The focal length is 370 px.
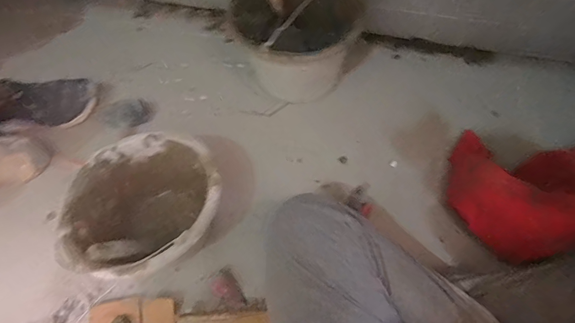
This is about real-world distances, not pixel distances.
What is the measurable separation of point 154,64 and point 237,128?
316 mm

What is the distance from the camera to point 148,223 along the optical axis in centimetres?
71.4

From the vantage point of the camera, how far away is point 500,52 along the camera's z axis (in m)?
0.943

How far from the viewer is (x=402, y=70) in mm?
940

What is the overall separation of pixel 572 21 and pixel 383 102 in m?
0.415

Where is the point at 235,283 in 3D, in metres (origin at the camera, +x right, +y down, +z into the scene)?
(-0.095, 0.223, 0.673)

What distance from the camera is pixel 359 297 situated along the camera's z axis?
1.485ft

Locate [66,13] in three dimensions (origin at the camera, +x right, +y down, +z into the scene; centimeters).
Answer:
(-70.3, -47.1, 117.1)

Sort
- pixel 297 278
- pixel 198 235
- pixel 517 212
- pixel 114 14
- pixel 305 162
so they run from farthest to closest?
pixel 114 14
pixel 305 162
pixel 517 212
pixel 198 235
pixel 297 278

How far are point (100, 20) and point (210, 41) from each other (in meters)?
0.331

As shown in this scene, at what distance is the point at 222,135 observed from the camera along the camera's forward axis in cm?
85.1

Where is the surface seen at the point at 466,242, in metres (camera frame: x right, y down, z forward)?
(0.336, 0.152, 0.691)

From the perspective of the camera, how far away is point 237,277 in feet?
2.223

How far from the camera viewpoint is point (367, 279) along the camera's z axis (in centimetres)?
46.5

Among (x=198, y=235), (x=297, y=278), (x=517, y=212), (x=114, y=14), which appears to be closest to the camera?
(x=297, y=278)

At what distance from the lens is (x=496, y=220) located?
2.174 ft

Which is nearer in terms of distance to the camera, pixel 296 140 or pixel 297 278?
pixel 297 278

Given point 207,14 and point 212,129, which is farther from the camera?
point 207,14

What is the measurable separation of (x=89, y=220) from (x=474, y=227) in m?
0.694

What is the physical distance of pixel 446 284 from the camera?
0.540 meters

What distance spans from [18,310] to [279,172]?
1.889 ft

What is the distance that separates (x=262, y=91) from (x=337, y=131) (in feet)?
0.670
